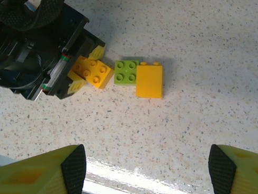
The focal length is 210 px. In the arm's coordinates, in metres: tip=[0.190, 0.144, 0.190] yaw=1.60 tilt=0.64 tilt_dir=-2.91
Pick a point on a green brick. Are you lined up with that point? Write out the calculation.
Green brick: pixel (126, 72)
Where the gripper would land if lowered straight down: (167, 128)
Gap right in the image ≈ -0.049 m
Gap up in the image ≈ 0.071 m
Image right, in the arm's axes = (cos(yaw), sin(yaw)) = (cos(1.60), sin(1.60)) = (-0.029, 1.000)
Image up, in the arm's axes = (-sin(yaw), cos(yaw)) = (-1.000, -0.029)
Move = gap right · image right + gap up · image up = -0.049 · (-0.029, 1.000) + 0.071 · (-1.000, -0.029) = (-0.070, -0.051) m
Goal = tip + move = (0.190, 0.144) + (-0.070, -0.051) = (0.120, 0.093) m
Length of the move = √((-0.070)² + (-0.051)²) = 0.087 m
Lined up (within 0.02 m)? 0.087 ≥ 0.02, so no
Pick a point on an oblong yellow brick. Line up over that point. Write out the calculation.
Oblong yellow brick: pixel (149, 81)
Where the gripper would land if lowered straight down: (167, 128)
Gap right in the image ≈ -0.019 m
Gap up in the image ≈ 0.058 m
Image right, in the arm's axes = (cos(yaw), sin(yaw)) = (cos(1.60), sin(1.60)) = (-0.029, 1.000)
Image up, in the arm's axes = (-sin(yaw), cos(yaw)) = (-1.000, -0.029)
Move = gap right · image right + gap up · image up = -0.019 · (-0.029, 1.000) + 0.058 · (-1.000, -0.029) = (-0.057, -0.021) m
Goal = tip + move = (0.190, 0.144) + (-0.057, -0.021) = (0.133, 0.123) m
Length of the move = √((-0.057)² + (-0.021)²) = 0.061 m
Lined up before moving (within 0.02 m)? 0.061 ≥ 0.02, so no
